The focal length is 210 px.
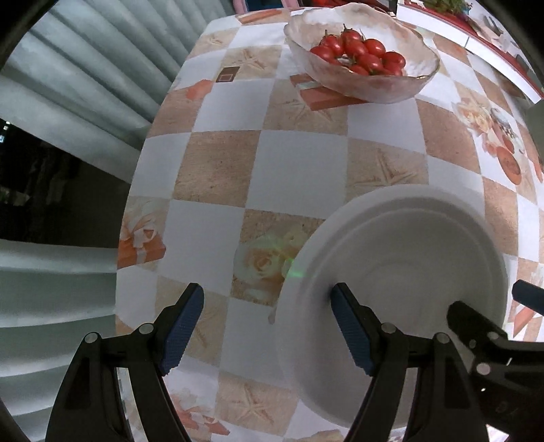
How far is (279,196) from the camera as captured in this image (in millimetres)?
138

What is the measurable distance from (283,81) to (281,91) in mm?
15

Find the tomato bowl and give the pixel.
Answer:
(360, 60)

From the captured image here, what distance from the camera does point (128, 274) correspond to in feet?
0.522

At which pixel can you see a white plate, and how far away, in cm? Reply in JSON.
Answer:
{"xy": [408, 272], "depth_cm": 11.3}

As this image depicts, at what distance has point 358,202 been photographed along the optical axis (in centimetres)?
8.9

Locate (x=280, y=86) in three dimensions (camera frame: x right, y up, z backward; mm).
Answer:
(12, 127, -150)

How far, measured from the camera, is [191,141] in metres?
0.160

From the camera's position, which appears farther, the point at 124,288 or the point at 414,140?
the point at 124,288

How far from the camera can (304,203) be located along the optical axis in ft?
0.440

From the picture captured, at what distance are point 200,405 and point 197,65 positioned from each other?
354 mm

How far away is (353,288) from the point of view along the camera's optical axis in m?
0.119

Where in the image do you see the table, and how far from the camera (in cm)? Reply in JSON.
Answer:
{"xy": [298, 177], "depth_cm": 13.7}

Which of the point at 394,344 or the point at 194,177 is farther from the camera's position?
the point at 194,177

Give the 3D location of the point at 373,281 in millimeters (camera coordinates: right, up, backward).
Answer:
(67, -32, -118)

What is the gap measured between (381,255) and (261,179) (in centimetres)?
9.4

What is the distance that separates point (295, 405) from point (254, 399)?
0.032 metres

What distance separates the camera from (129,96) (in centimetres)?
37.3

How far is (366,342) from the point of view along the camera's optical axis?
0.064 metres

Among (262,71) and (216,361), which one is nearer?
(216,361)
